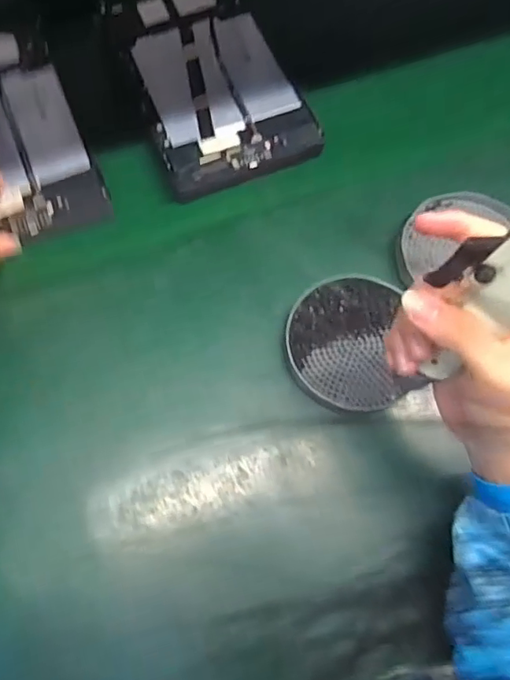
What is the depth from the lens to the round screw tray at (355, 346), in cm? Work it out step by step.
Edge pixels: (294, 379), (428, 379)
Actual size across the view ≈ 11.1 cm
Size in the image = 428 - 294 = 134 px
Focal length ≈ 530 px
Distance = focal length × actual size / size in the image = 530 × 11.1 / 134 = 43.9 cm
